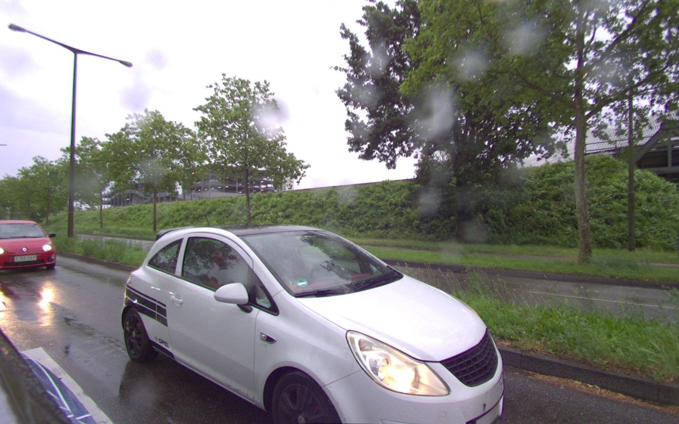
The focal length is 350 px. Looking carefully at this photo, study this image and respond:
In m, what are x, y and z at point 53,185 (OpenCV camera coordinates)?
(-40.24, -3.52, 50.51)

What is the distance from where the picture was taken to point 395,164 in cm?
2354

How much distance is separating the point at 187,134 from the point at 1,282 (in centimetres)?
2664

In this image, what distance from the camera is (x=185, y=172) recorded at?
109 ft

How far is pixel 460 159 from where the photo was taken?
21497 millimetres

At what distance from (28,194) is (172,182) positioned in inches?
1844

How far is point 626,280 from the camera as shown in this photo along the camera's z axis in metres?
9.21

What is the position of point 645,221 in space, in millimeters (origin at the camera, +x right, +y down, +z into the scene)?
(16793, 574, 19046)

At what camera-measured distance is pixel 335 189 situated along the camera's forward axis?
43.1 metres

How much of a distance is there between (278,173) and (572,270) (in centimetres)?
2021

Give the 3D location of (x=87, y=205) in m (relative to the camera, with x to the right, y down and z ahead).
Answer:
(-38.88, -0.88, 55.53)

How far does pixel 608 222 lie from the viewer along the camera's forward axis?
66.8ft

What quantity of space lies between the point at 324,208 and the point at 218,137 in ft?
55.3

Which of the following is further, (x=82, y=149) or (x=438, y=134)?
(x=82, y=149)

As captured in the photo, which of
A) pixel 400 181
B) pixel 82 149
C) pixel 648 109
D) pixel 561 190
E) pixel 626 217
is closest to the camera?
pixel 648 109

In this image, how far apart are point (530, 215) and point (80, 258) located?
2501cm

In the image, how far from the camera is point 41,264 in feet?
34.5

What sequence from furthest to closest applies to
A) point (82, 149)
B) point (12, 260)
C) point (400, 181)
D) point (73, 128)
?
point (82, 149) → point (400, 181) → point (73, 128) → point (12, 260)

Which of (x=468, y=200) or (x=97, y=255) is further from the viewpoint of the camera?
(x=468, y=200)

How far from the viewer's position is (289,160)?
75.4ft

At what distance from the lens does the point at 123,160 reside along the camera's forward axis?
1211 inches

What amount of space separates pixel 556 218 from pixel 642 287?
1408 cm

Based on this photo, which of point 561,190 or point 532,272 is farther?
point 561,190
